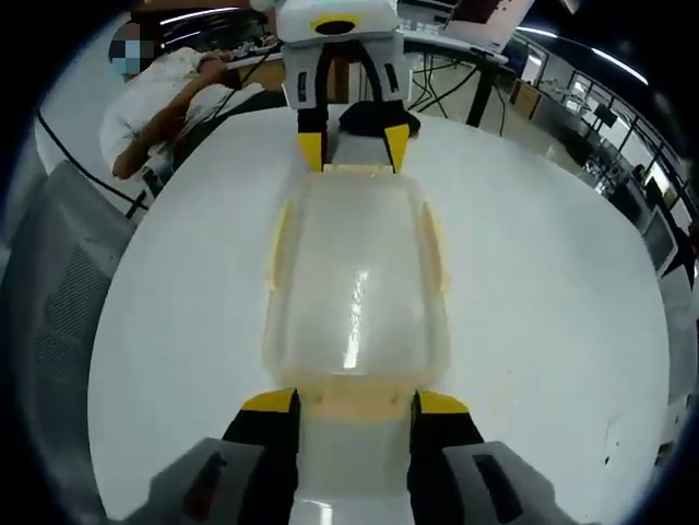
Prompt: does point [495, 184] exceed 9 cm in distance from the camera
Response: Yes

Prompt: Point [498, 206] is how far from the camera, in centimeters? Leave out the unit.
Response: 20

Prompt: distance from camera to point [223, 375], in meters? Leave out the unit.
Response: 0.12

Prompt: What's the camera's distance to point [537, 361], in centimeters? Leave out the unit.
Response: 13

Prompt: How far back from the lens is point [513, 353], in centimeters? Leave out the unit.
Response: 13

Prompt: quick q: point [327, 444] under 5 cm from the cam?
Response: No

